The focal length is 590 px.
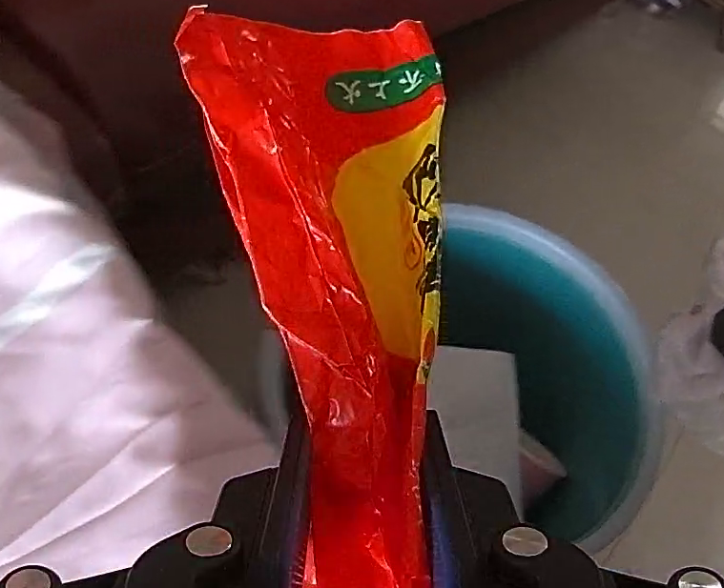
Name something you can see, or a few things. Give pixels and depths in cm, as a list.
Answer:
- teal bin (573, 353): 38.8 cm

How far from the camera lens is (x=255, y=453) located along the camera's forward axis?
0.744 feet

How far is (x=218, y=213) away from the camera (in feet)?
2.20

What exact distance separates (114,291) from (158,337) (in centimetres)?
3.0

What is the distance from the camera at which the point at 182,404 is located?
21.5 cm

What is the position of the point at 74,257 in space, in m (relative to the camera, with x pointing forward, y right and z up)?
(0.241, -0.129, 0.016)

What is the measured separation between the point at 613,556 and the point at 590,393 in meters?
0.43

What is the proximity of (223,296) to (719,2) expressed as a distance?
1.69 m

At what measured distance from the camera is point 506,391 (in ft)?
1.21

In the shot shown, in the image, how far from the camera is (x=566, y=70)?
4.164ft

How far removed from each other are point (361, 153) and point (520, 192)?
962 mm

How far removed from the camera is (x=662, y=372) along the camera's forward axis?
18.4 cm

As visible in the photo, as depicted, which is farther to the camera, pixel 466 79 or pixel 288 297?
pixel 466 79

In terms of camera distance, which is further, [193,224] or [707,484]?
[707,484]

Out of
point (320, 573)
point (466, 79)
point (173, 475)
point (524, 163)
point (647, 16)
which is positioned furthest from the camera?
point (647, 16)

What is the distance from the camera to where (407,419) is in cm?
10.6

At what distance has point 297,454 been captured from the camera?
102 mm

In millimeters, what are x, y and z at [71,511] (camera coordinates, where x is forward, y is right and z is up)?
(186, -106, -80)
